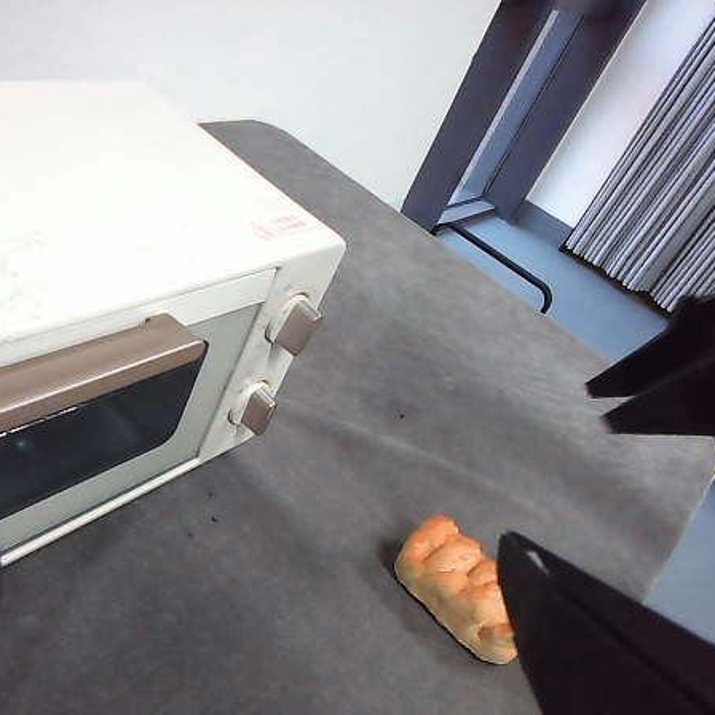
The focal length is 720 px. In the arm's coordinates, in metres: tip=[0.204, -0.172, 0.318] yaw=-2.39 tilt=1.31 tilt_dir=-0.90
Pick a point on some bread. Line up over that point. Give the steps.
Bread: at (442, 567)
Going straight down, the gripper lands: below the image
Gap right in the image ~ 0.209 m
Gap up in the image ~ 0.250 m
Image right, in the arm's axes = (cos(yaw), sin(yaw)) = (cos(-2.39), sin(-2.39)) = (-0.731, -0.683)
Image up, in the arm's axes = (-sin(yaw), cos(yaw)) = (0.683, -0.731)
Move = gap right * image right + gap up * image up = 0.209 * (-0.731, -0.683) + 0.250 * (0.683, -0.731) = (0.018, -0.325) m
Target = tip + move = (0.204, -0.172) + (0.018, -0.325) = (0.222, -0.497) m
Length of the move = sqrt(0.018**2 + (-0.325)**2) = 0.325 m
Lined up before moving (within 0.02 m)? 0.325 >= 0.02, so no
